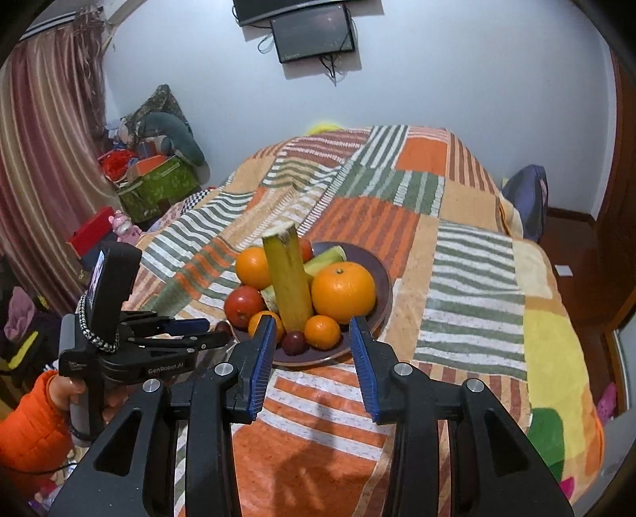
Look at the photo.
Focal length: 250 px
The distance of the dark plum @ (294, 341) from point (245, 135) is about 57.8 inches.
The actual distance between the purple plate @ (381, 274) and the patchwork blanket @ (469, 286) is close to 4.4 inches.
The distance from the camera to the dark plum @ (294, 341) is 8.8 inches.
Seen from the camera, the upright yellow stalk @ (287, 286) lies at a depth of 8.8 inches.
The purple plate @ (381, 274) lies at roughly 10.8 inches from the camera.
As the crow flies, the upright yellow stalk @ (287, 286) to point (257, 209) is 11.4 inches.
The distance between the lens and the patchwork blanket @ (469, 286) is 9.6 inches.
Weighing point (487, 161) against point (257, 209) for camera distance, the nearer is point (257, 209).
